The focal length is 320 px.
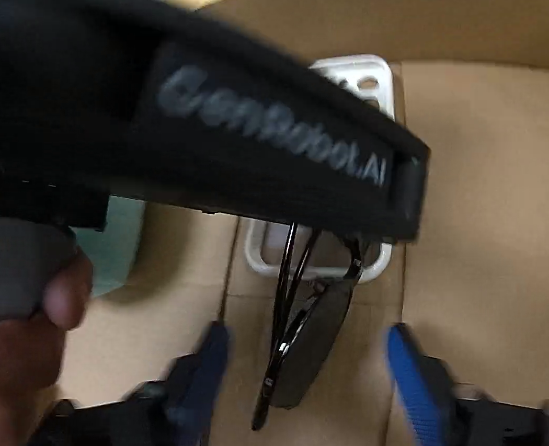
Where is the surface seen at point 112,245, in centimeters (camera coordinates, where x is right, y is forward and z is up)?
(-8.5, 15.4, -1.1)

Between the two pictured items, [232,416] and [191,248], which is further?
[191,248]

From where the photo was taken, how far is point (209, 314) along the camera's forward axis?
0.514 feet

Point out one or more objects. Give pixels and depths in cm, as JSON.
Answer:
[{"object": "phone case", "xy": [363, 75], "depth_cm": 18.2}]

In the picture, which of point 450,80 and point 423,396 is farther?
point 450,80

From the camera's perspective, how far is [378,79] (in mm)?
176

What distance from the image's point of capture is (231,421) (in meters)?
0.130

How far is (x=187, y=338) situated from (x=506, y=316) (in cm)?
15.2

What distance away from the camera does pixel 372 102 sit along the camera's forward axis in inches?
6.79

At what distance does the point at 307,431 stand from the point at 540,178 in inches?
6.40

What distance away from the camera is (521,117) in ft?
0.437

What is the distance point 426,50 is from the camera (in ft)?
0.569

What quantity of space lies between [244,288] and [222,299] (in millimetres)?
14

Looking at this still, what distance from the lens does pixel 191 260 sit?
175mm

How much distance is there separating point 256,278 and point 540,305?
5.22 inches

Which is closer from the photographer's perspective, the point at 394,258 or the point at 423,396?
the point at 423,396

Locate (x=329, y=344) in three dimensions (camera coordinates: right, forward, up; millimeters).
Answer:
(21, 122, -49)

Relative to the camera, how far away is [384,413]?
10.7 centimetres
